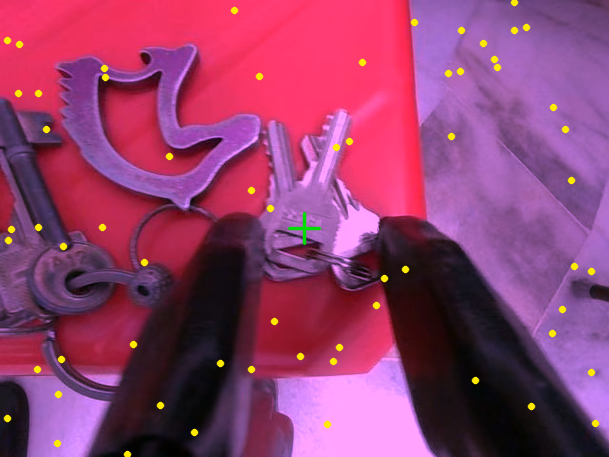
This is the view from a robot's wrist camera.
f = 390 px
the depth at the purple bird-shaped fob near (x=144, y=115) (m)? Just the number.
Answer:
0.115
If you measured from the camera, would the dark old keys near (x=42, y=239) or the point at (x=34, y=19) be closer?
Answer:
dark old keys near (x=42, y=239)
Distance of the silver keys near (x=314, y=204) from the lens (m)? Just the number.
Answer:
0.106
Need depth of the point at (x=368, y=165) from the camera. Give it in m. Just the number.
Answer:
0.115
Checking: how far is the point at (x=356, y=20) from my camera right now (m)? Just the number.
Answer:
0.129
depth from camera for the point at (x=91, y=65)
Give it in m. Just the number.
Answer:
0.113
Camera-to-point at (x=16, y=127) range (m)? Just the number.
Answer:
0.104
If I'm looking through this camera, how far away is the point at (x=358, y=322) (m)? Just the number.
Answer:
0.109
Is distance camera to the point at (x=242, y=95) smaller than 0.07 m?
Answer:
no
